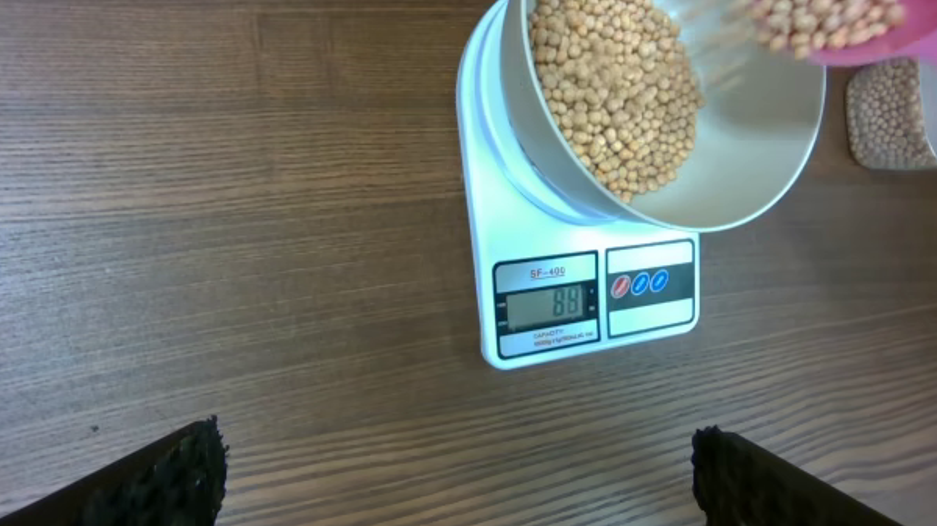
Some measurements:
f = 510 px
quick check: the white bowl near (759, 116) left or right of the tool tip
right
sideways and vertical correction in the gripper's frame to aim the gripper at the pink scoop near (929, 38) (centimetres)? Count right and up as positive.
(14.9, 6.9)
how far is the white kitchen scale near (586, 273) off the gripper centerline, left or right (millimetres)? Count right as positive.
67
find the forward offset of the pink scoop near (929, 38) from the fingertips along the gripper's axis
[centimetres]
10.9
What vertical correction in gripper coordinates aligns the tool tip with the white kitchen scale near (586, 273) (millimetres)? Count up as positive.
-58
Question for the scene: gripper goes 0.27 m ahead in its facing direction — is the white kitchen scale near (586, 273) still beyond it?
nope
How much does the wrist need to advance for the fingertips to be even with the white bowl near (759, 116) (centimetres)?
21.0
